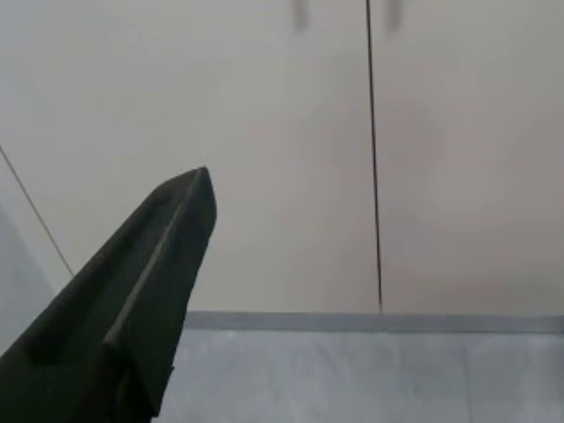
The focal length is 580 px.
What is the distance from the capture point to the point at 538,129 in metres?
0.534

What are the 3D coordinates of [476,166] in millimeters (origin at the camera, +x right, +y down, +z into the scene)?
(203, -47, 575)

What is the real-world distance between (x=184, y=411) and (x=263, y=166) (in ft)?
1.286

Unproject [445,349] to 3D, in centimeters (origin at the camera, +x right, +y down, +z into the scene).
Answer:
(24.0, 20.3, 81.8)

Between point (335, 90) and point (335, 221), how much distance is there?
0.549ft

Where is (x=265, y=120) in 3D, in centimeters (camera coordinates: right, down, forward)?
(-1.3, -9.1, 58.6)

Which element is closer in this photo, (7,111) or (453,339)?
(7,111)

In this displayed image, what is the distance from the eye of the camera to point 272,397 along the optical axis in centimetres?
81.3

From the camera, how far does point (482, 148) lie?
0.561 meters

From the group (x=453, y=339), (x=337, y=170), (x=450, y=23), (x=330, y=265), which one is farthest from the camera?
(x=453, y=339)

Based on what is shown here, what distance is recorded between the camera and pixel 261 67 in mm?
548

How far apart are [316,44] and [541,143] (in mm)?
243

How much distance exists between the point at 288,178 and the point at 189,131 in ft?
0.364

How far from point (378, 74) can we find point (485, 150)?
0.453 ft

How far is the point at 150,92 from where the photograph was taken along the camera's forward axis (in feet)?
1.936

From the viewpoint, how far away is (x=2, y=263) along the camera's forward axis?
28.46 inches

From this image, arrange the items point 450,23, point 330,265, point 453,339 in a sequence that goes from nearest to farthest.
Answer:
1. point 450,23
2. point 330,265
3. point 453,339

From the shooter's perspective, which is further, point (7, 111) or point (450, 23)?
point (7, 111)

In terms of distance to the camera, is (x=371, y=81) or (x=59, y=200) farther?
(x=59, y=200)

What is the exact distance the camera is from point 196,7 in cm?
52.2

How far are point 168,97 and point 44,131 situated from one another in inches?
5.72

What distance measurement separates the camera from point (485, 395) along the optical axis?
760 millimetres

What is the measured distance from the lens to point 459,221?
62.8cm
